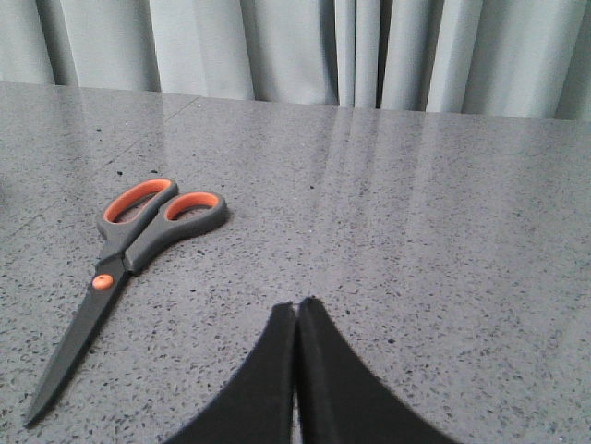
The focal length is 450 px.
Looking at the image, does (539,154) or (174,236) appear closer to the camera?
(174,236)

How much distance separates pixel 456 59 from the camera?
22.72 inches

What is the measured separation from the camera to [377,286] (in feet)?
0.837

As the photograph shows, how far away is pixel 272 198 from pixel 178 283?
120 mm

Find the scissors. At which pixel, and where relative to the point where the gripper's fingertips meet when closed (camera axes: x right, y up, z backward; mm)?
(126, 268), offset (-98, 0, -138)

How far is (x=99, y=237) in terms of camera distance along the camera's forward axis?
29.3 centimetres

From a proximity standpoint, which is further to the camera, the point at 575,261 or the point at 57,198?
the point at 57,198

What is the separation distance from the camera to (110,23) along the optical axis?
0.600 metres

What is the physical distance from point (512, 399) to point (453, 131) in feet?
1.244

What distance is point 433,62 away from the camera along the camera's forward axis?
1.955 ft

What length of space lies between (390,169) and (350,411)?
359mm

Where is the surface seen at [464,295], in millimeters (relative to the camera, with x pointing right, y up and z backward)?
(91, -45, -249)

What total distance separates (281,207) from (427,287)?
0.415 ft

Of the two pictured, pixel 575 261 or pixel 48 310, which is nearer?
pixel 48 310

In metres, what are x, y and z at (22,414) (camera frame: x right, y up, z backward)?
(-0.108, -0.079, -0.178)

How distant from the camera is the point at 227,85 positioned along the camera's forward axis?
615 millimetres

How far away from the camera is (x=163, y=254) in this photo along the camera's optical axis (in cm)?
27.8

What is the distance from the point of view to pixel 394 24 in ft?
1.895
